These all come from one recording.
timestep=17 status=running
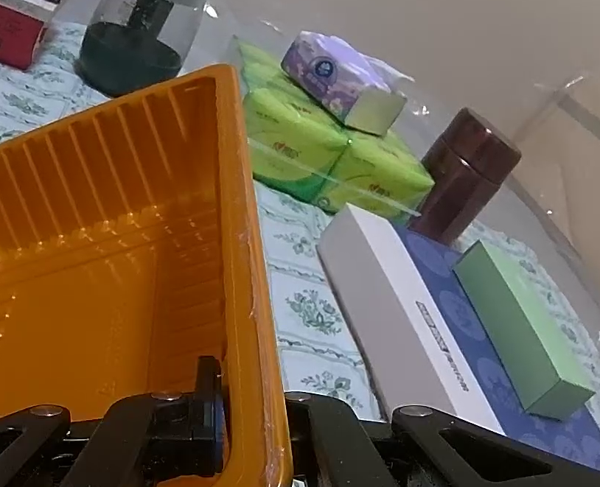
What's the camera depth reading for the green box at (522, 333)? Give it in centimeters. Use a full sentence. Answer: The z-distance from the camera to the green box at (522, 333) is 46.5 centimeters.
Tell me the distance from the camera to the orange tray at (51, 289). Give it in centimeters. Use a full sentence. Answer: The distance between the lens and the orange tray at (51, 289) is 25.0 centimeters.
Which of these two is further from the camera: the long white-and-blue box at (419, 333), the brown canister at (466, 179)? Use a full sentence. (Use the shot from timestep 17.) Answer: Of the long white-and-blue box at (419, 333) and the brown canister at (466, 179), the camera is farther from the brown canister.
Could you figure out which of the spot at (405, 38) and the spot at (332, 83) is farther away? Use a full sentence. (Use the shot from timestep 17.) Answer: For the spot at (405, 38) versus the spot at (332, 83), the deeper object is the spot at (405, 38).
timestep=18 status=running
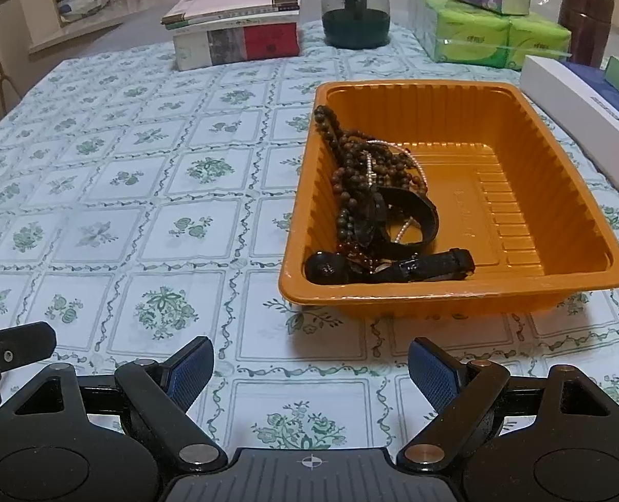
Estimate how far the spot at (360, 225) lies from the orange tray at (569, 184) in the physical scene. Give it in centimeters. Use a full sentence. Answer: The 3D distance between the orange tray at (569, 184) and the spot at (360, 225) comes to 15.5 centimeters.
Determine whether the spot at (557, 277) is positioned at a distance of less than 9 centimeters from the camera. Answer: no
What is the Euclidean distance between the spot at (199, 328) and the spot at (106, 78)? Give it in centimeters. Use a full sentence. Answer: The 3D distance between the spot at (199, 328) and the spot at (106, 78) comes to 63.6 centimeters.
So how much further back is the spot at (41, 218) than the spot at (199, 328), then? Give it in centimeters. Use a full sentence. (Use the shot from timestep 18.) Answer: The range offset of the spot at (41, 218) beyond the spot at (199, 328) is 9.6 centimeters.
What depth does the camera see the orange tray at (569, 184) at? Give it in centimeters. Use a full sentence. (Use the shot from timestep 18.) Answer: Looking through the camera, the orange tray at (569, 184) is about 22.2 centimeters away.
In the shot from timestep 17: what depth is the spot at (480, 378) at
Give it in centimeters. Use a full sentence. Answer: Seen from the camera, the spot at (480, 378) lies at a depth of 42.5 centimeters.
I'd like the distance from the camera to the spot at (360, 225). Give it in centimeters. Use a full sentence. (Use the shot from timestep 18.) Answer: The z-distance from the camera to the spot at (360, 225) is 24.5 centimeters.
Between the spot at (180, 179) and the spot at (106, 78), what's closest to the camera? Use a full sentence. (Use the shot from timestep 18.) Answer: Looking at the spot at (180, 179) and the spot at (106, 78), the camera sits closer to the spot at (180, 179).
